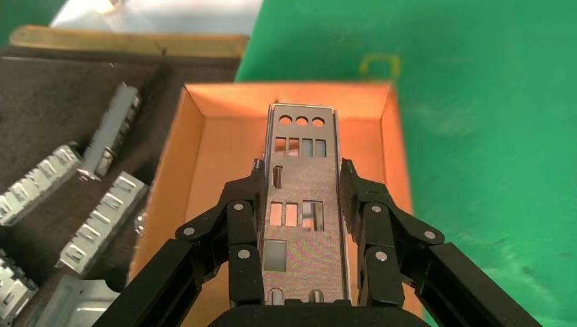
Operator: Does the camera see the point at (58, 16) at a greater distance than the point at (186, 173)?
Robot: Yes
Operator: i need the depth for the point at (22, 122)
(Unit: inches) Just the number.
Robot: 16.7
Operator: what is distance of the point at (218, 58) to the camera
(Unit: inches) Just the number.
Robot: 16.7
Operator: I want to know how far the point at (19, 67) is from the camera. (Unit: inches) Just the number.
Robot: 19.1
